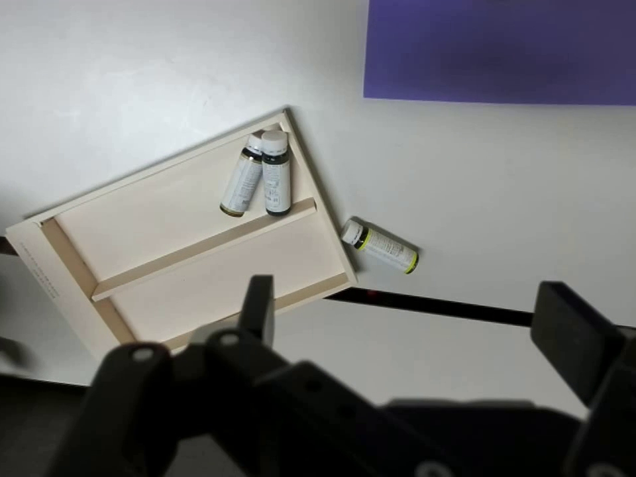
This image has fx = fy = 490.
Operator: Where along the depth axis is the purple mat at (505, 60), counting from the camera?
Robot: 0.429m
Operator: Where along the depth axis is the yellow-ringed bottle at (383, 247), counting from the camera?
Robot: 0.469m
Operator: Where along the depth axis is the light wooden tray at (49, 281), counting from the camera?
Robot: 0.468m
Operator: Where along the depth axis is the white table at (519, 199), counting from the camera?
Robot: 0.478m
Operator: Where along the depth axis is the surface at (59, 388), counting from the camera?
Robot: 0.553m
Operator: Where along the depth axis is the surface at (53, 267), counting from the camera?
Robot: 0.463m
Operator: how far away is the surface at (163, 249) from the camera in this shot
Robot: 0.486m
